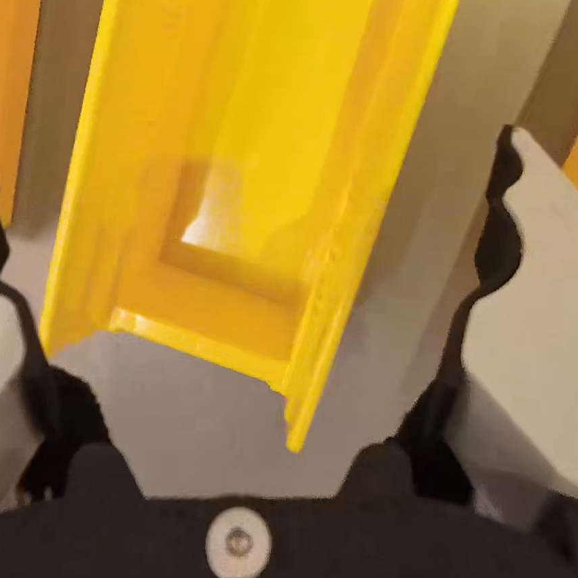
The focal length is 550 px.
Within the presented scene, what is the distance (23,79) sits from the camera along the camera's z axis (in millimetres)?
260

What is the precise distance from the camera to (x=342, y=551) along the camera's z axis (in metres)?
0.06

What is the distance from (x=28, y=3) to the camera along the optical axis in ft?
0.78

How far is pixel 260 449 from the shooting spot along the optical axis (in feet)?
1.13

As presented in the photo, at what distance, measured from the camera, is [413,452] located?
13.1 centimetres
